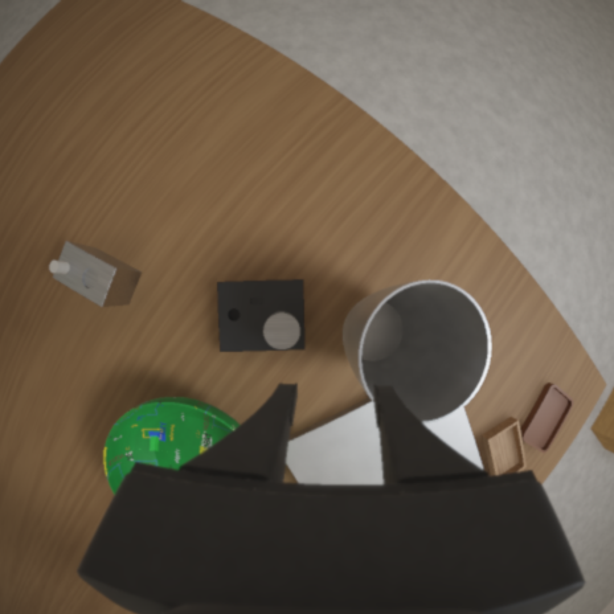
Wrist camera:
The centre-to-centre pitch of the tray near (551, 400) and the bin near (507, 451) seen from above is 7.2cm.
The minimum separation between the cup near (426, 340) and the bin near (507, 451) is 14.5cm.
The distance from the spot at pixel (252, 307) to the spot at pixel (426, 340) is 14.9cm.
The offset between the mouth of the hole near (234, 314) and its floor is 1.0cm.
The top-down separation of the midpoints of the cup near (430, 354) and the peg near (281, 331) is 8.4cm.
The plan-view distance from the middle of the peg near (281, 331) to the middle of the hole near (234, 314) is 4.2cm.
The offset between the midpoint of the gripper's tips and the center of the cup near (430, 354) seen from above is 6.3cm.
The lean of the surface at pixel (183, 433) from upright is 90 degrees.
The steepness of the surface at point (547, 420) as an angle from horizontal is 0 degrees.
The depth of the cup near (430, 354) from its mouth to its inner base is 12.2cm.
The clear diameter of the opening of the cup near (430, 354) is 8.2cm.
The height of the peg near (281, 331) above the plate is 2.5cm.
